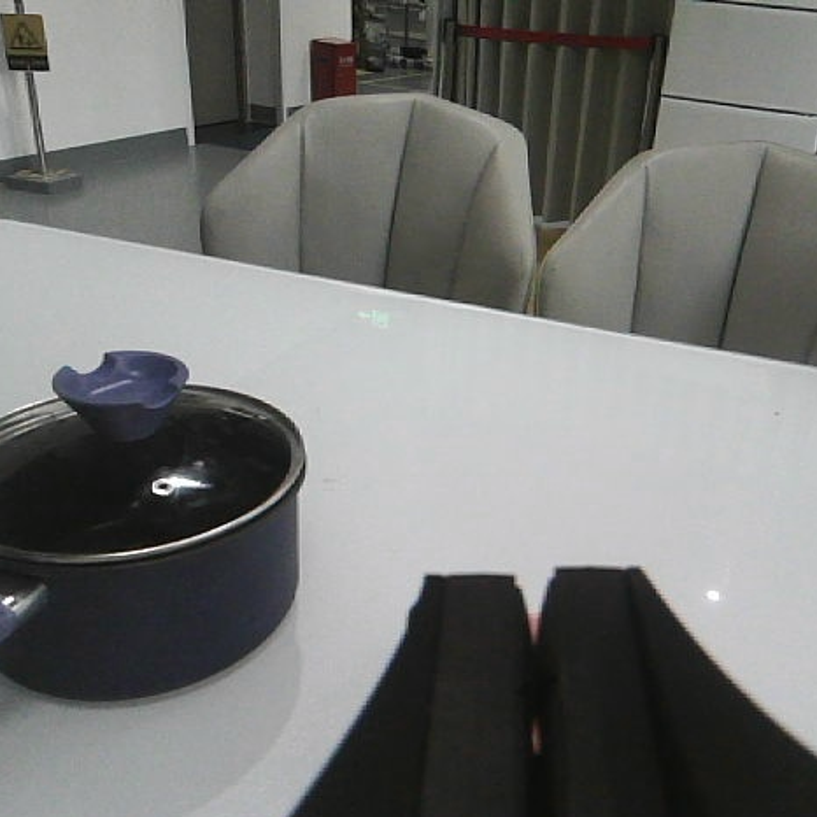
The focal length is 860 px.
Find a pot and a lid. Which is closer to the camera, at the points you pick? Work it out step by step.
Pot: pixel (158, 574), depth ≈ 38.6 cm
Lid: pixel (56, 491), depth ≈ 43.9 cm
Depths: 38.6 < 43.9
Closer: pot
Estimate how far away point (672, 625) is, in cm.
10.7
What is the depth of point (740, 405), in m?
0.772
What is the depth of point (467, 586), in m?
0.118
